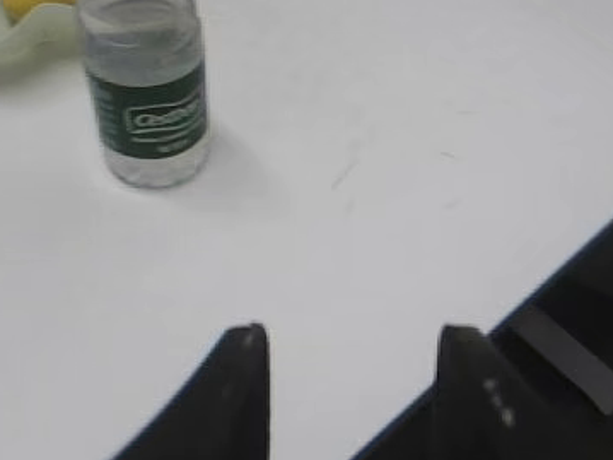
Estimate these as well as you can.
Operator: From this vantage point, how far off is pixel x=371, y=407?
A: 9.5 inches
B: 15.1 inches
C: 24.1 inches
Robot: B: 15.1 inches
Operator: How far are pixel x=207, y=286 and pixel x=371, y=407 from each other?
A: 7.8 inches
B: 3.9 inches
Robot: B: 3.9 inches
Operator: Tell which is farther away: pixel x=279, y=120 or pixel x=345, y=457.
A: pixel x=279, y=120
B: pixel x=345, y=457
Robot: A: pixel x=279, y=120
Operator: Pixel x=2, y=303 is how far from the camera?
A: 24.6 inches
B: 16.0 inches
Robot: B: 16.0 inches
